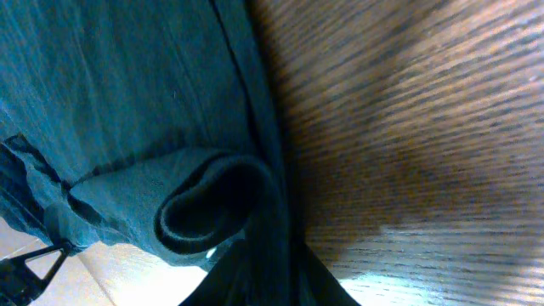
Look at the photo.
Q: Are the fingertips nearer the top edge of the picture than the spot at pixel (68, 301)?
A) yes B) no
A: A)
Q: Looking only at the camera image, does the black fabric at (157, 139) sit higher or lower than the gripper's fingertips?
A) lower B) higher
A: B)
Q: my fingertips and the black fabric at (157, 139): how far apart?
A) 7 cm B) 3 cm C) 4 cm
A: A)
